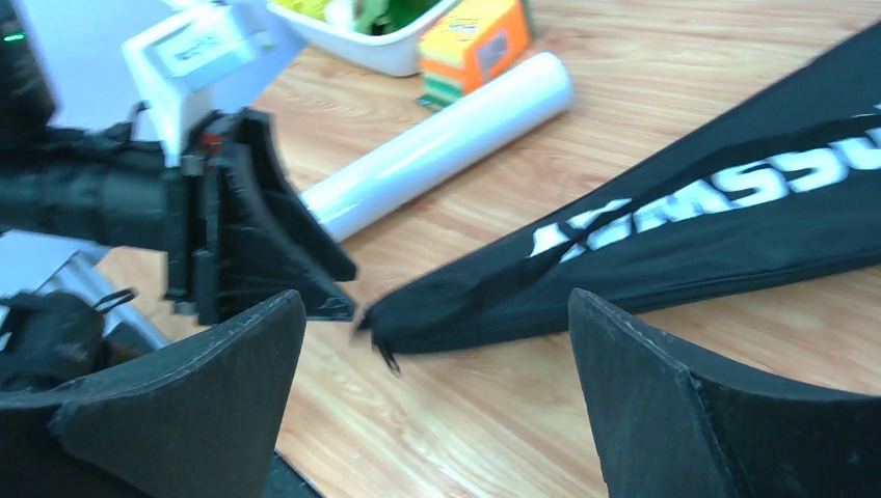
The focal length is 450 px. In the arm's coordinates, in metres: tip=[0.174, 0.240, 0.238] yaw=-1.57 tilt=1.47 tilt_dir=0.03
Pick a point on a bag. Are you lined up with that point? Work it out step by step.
Bag: at (742, 213)
Going straight down, the gripper lands at: (527, 434)
Error right in the image ≈ 0.177 m
Error up in the image ≈ 0.130 m
Image right, in the arm's axes = (cos(yaw), sin(yaw)) = (cos(-1.57), sin(-1.57)) = (0.001, -1.000)
Image up, in the arm's axes = (-sin(yaw), cos(yaw)) = (1.000, 0.001)
Move = error right × image right + error up × image up = 0.177 × (0.001, -1.000) + 0.130 × (1.000, 0.001) = (0.130, -0.177) m
Goal = tip + move = (0.174, 0.240) + (0.130, -0.177) = (0.304, 0.063) m
Distance to move = √(0.130² + (-0.177)²) = 0.220 m
Lined up (within 0.02 m)? 0.220 ≥ 0.02, so no
